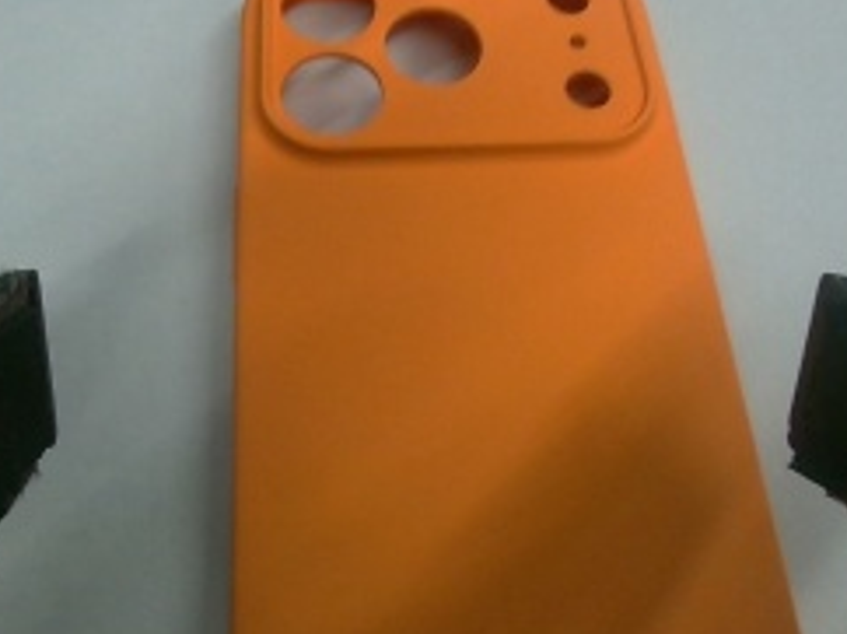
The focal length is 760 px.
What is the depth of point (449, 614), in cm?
9.6
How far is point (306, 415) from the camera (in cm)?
10.6
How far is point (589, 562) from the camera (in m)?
0.10
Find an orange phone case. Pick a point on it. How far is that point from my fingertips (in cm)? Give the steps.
Where the fingertips would meet: at (422, 292), depth: about 11.2 cm
Orange phone case: at (505, 513), depth: about 10.1 cm
Ahead = object depth - fingertip depth = 10.1 - 11.2 = -1.1 cm
Right of the fingertips: about 1.0 cm
Down from the fingertips: about 2.9 cm
Straight-line distance = sqrt(ahead^2 + right^2 + down^2) = sqrt((-1.1)^2 + 1.0^2 + 2.9^2) = 3.3 cm
